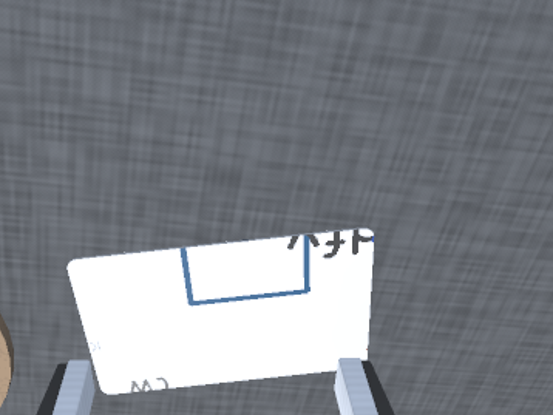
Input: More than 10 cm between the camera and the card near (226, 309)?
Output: yes
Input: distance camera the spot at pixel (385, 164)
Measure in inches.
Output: 5.6
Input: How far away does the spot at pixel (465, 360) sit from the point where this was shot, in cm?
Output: 18.6
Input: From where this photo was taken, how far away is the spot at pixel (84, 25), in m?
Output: 0.113
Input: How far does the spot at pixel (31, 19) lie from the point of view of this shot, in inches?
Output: 4.4
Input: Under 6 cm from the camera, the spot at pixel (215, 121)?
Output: no
